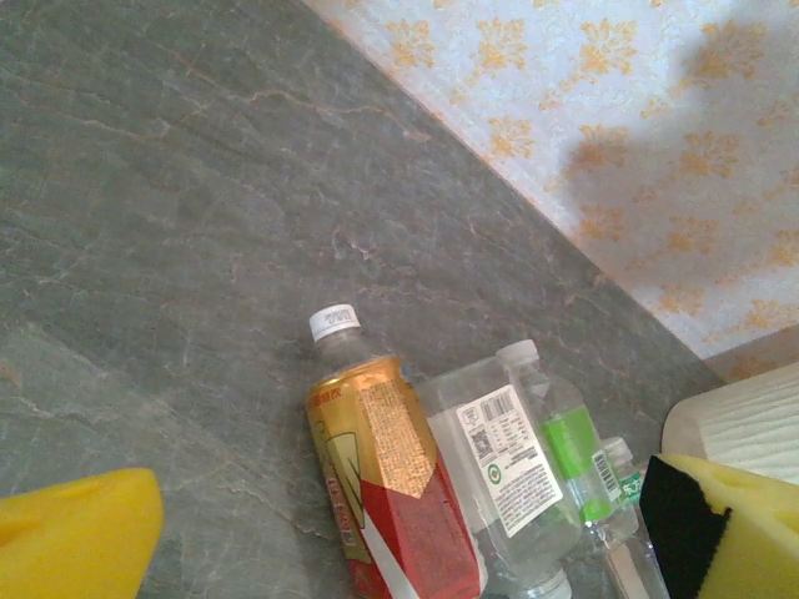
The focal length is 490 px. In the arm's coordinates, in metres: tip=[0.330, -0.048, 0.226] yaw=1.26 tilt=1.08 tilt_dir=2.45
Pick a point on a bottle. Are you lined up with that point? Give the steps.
Bottle: at (406, 539)
Going straight down, the gripper lands at: (170, 537)
Offset right in the picture ≈ 0.104 m
Offset up in the picture ≈ -0.001 m
Picture right, in the arm's axes = (cos(yaw), sin(yaw)) = (cos(1.26), sin(1.26)) = (0.306, 0.952)
Picture up, in the arm's axes = (-sin(yaw), cos(yaw)) = (-0.952, 0.306)
Move = offset right × picture right + offset up × picture up = 0.104 × (0.306, 0.952) + (-0.001) × (-0.952, 0.306) = (0.033, 0.099) m
Goal = tip + move = (0.330, -0.048) + (0.033, 0.099) = (0.363, 0.051) m
Distance to move = √(0.033² + 0.099²) = 0.104 m
Lined up (within 0.02 m)? 0.104 ≥ 0.02, so no
